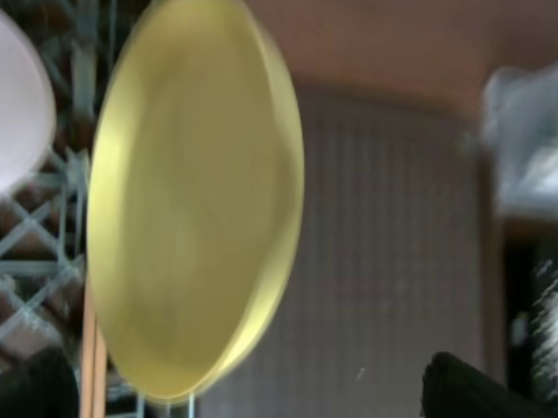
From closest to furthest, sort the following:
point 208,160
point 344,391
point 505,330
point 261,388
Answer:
point 208,160 < point 261,388 < point 344,391 < point 505,330

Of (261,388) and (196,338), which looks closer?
(196,338)

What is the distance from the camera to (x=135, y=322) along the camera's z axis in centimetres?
23.0

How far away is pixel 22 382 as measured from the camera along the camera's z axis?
7.4 centimetres

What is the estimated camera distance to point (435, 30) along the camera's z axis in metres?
0.446

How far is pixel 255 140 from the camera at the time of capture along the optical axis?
0.187m

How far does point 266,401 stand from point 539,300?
1.018ft

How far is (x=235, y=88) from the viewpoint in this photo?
0.650ft

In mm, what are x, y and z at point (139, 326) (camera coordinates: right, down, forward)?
(-74, 62, 227)

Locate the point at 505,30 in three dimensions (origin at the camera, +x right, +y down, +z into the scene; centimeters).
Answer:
(24.1, -19.1, 48.9)

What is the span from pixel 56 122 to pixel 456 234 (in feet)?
1.164

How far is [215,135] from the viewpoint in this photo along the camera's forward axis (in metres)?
0.210

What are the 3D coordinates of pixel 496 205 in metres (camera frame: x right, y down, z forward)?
(0.212, -0.003, 0.447)

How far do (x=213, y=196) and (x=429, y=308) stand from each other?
27.4 centimetres

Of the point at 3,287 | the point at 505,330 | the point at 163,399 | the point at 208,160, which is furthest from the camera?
the point at 505,330

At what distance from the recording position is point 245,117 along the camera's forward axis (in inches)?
7.62

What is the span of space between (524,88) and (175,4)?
384 mm

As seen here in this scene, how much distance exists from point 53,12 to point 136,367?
9.38 inches

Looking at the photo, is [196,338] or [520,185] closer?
[196,338]

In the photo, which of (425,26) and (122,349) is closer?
(122,349)

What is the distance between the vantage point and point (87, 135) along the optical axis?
11.35 inches

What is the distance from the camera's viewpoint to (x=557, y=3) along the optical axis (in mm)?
528

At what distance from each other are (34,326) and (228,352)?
0.184 meters
